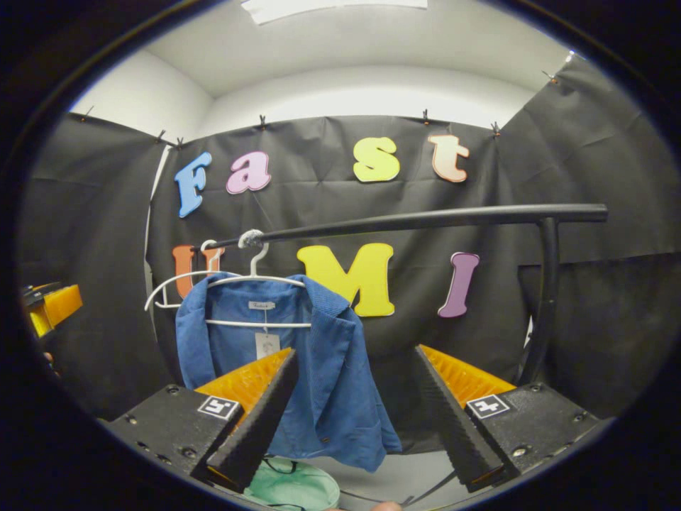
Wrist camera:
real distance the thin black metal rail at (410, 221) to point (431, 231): 68.8 cm.
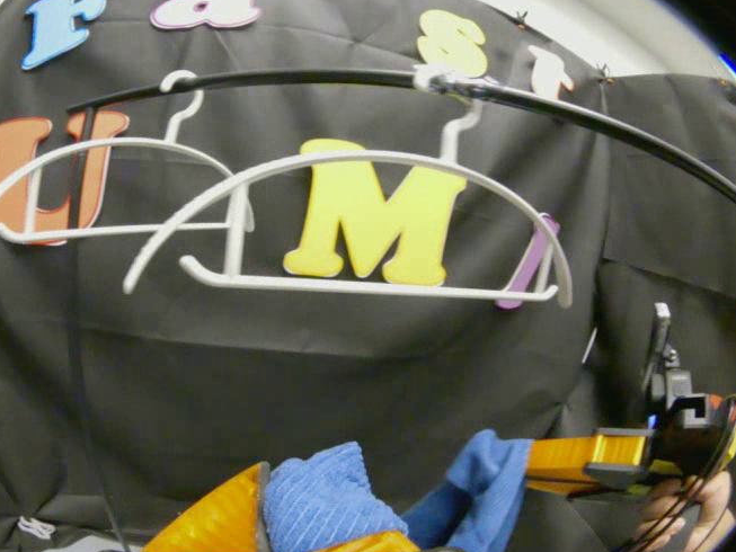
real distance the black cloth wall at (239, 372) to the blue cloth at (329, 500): 62.1 cm.
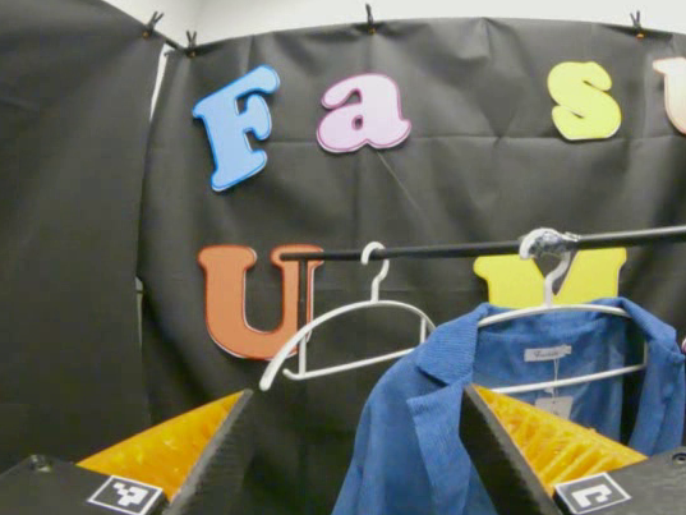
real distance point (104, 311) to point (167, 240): 26.9 cm.
